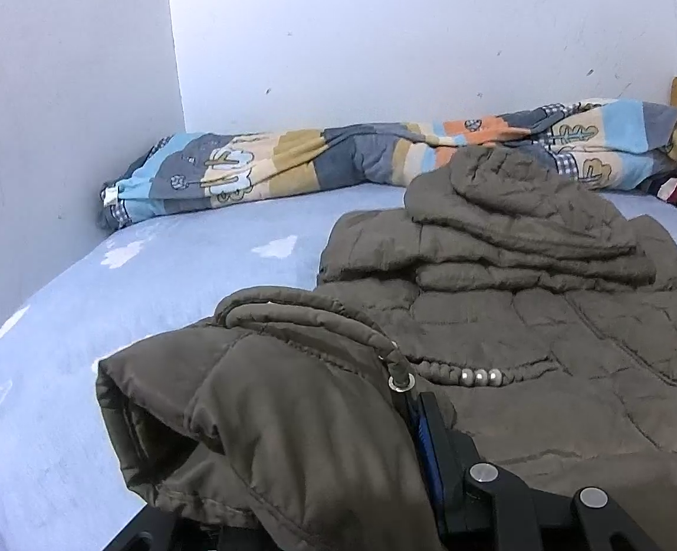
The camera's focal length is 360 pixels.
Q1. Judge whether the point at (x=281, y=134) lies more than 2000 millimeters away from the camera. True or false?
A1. false

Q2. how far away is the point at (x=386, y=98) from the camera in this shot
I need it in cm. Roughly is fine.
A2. The camera is 112 centimeters from the point at (x=386, y=98).

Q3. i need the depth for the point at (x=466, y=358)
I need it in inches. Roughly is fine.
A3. Roughly 10 inches.

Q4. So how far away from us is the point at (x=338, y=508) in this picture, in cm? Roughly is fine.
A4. 6 centimeters.

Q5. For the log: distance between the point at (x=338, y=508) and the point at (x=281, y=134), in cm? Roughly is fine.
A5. Around 103 centimeters, point to point.

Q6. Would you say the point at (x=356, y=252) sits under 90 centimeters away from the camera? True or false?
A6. true

